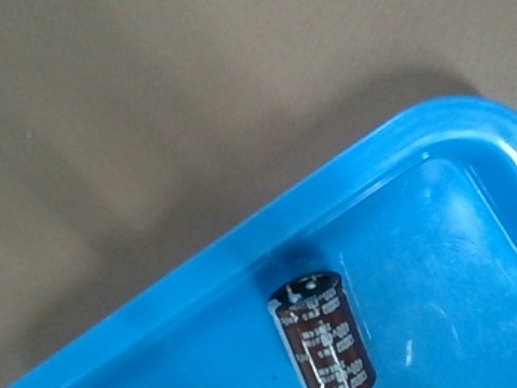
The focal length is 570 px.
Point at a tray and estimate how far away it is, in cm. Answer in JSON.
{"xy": [507, 332], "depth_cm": 24.0}
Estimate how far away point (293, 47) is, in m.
0.206
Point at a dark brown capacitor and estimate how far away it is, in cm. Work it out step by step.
Position in the image: (310, 307)
Edge pixels: (289, 354), (357, 329)
Size in pixels = √((357 − 289)² + (354 − 329)²) = 72 px
True size ≈ 2.7 cm
Distance = focal length × true size / size in pixels = 570 × 2.7 / 72 = 21.4 cm
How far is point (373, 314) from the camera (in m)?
0.237
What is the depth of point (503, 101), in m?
0.212
